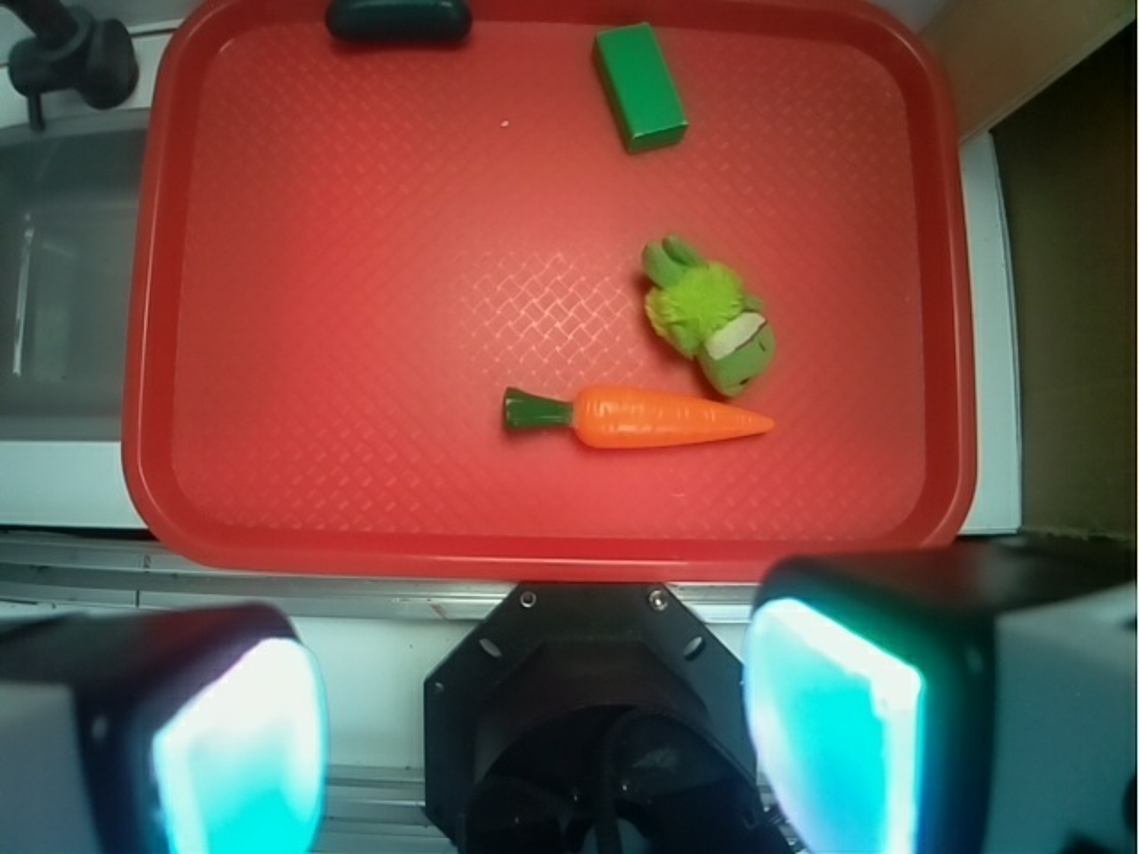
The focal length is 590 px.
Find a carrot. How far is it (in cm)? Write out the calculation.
Position in the image: (611, 417)
Edges: (504, 417), (766, 417)
Span in the image = 766 - 504 = 262 px
Actual span ≈ 12.3 cm
Distance from the camera = focal length * actual span / span in the image = 590 * 12.3 / 262 = 27.7 cm
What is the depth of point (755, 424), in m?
0.273
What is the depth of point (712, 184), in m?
0.291
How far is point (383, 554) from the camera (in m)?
0.269
